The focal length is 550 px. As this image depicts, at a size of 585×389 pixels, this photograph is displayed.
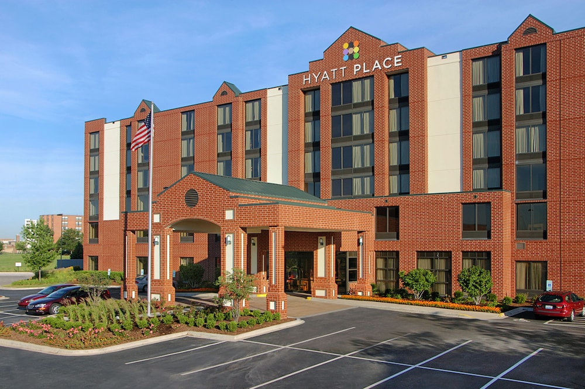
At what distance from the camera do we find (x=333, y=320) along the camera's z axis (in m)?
27.1

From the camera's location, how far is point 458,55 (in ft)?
128

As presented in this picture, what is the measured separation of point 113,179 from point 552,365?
171ft

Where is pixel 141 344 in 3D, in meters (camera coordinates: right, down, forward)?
(-5.84, 5.82, 21.22)

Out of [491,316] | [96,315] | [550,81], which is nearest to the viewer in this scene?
[96,315]

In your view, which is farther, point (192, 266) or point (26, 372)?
point (192, 266)

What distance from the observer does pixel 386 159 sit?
41188 mm

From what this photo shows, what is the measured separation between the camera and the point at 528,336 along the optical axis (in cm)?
2264

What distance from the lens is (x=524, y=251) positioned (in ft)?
116

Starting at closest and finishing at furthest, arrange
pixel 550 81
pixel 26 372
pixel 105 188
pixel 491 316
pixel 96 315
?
pixel 26 372 < pixel 96 315 < pixel 491 316 < pixel 550 81 < pixel 105 188

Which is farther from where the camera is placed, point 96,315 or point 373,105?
point 373,105

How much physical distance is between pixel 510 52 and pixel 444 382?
2780 cm

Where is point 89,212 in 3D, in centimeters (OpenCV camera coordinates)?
(-2341, 209, 6325)

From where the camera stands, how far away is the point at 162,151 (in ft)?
186

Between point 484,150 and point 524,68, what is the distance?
593cm

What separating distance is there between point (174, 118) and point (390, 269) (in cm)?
2882

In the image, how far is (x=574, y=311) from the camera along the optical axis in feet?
91.4

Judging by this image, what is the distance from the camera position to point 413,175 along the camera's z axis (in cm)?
3997

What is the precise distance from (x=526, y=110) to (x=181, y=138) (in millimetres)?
32896

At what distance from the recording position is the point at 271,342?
21.6 meters

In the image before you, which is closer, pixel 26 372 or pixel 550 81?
pixel 26 372

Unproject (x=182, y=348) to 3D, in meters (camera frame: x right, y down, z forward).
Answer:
(-4.10, 5.77, 20.47)

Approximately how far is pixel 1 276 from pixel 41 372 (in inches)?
2521
